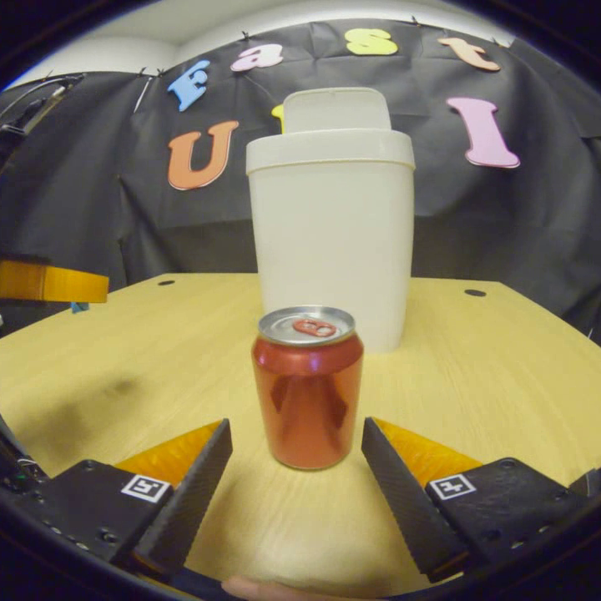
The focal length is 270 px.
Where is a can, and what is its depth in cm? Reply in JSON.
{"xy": [308, 345], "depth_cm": 13.0}
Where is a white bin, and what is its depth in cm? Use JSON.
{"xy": [330, 169], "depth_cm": 24.0}
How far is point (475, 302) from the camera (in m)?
0.463
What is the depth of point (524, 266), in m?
0.540
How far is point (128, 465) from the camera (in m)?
0.078
